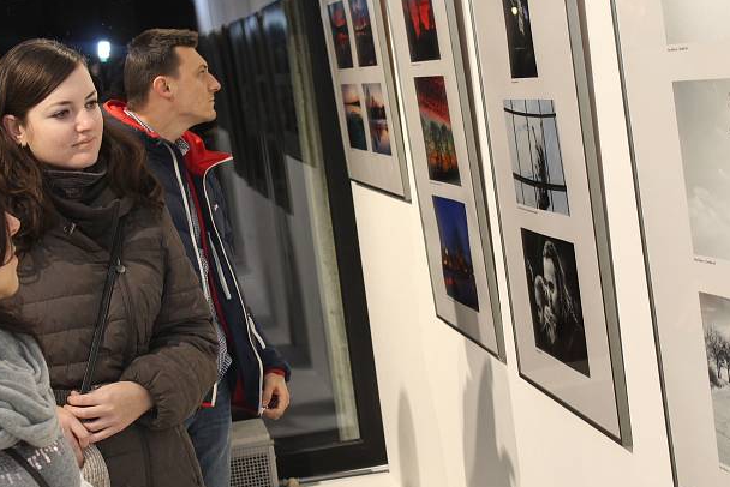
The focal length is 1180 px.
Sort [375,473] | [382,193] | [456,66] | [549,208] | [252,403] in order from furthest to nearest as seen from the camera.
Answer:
[375,473]
[382,193]
[252,403]
[456,66]
[549,208]

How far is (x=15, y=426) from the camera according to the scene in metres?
1.47

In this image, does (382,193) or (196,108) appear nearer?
(196,108)

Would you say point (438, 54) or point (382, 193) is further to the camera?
point (382, 193)

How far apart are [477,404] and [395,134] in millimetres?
882

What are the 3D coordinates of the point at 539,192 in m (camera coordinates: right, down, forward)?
(0.35, -0.10, 2.38)

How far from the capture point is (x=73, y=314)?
244cm

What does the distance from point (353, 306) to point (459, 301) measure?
69.4 inches

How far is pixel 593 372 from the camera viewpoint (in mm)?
2274

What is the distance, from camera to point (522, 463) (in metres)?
2.97

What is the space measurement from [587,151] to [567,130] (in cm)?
9

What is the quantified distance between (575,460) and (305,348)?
2.68m

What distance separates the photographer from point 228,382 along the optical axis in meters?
3.44

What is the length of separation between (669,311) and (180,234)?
5.75ft

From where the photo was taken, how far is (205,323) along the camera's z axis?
2.69m

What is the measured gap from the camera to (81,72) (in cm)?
259

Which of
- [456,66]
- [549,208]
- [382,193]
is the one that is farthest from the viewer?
[382,193]

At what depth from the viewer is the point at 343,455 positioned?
511 cm

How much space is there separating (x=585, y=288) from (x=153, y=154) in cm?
148

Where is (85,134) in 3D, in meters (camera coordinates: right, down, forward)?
(-0.60, -0.23, 2.53)

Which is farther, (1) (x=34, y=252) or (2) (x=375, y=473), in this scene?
(2) (x=375, y=473)

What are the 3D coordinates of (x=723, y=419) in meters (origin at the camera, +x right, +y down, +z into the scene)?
(0.52, 0.25, 1.72)

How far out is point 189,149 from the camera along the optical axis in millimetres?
3382
